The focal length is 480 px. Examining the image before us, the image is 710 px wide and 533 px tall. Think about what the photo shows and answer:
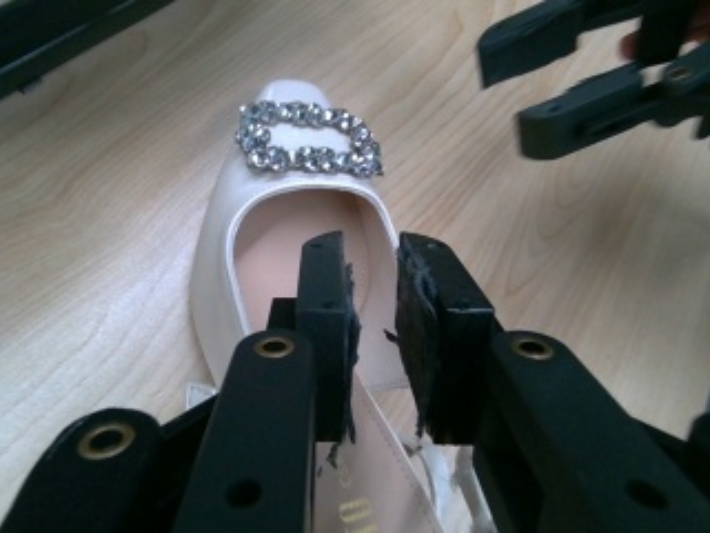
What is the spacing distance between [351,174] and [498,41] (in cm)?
8.0

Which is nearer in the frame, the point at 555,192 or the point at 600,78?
the point at 600,78

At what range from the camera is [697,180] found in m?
0.357

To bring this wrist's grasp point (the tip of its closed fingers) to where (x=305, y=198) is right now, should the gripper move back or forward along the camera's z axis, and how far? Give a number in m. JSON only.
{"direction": "forward", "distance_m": 0.083}

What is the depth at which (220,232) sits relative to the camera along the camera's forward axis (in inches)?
6.50

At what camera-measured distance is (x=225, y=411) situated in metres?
0.060

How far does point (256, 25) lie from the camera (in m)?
0.257

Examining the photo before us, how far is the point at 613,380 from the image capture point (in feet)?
0.843

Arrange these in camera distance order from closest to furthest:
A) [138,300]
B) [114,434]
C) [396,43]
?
[114,434] < [138,300] < [396,43]

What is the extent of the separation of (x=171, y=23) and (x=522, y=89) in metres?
0.219

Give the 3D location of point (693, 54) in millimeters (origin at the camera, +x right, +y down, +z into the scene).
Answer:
(108, -68, 160)

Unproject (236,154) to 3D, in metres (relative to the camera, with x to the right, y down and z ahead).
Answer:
(-0.046, -0.044, 0.185)

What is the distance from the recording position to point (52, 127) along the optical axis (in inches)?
7.63

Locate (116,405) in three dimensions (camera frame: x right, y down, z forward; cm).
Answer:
(-8.5, 5.0, 16.6)

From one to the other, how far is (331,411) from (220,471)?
0.108 ft

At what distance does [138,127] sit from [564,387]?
0.205 metres

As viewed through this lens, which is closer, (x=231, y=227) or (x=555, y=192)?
(x=231, y=227)

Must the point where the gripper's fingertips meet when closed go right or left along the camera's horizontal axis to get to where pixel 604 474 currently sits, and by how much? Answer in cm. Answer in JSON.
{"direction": "right", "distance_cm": 2.4}

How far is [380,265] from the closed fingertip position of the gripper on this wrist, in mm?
86

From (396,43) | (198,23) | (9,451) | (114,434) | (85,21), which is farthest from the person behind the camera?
(396,43)

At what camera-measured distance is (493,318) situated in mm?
79

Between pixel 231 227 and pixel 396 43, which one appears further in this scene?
pixel 396 43

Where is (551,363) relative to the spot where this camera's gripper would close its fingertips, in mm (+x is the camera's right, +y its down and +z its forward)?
(26, 12, -40)

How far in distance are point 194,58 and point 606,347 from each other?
260 mm

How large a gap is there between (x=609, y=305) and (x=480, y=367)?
0.750 ft

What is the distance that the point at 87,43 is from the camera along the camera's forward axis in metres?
0.211

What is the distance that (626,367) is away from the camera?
26.4 centimetres
